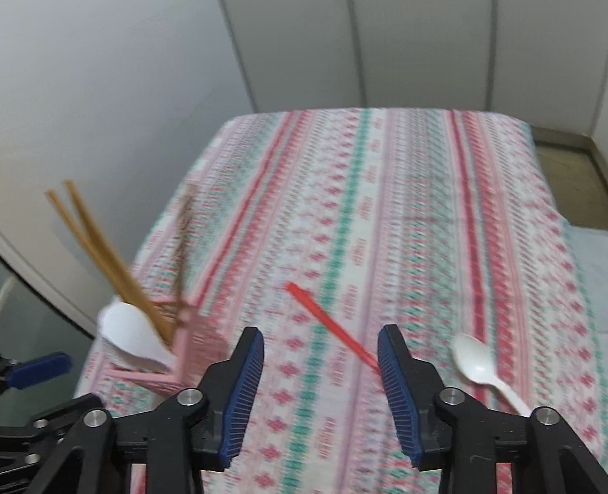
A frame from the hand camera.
[request] Report the depth value at the surface at (573, 322). In centimetres, please. Format: JSON
[reply] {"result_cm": 21.9}
[request] Which is further into the scene, the surface at (423, 41) or the surface at (553, 211)? Format: JSON
[reply] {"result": "surface at (423, 41)"}
[request] Can you tell how far the surface at (354, 140) is from the camera (centimetres)? Format: JSON
[reply] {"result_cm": 48.5}
[request] Determine the distance from the surface at (298, 180) to the surface at (177, 74). In centimetres, please. Format: JSON
[reply] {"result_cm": 51.5}
[request] Distance of the surface at (446, 304) from the lens (centimetres)? Format: JSON
[reply] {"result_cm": 28.7}
[request] Along the viewing direction, how far away is the surface at (298, 180) (centimetres)? Format: JSON
[reply] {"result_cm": 46.2}
[request] what depth is the surface at (177, 74) at
In centimetres, please. Format: JSON
[reply] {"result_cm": 65.2}
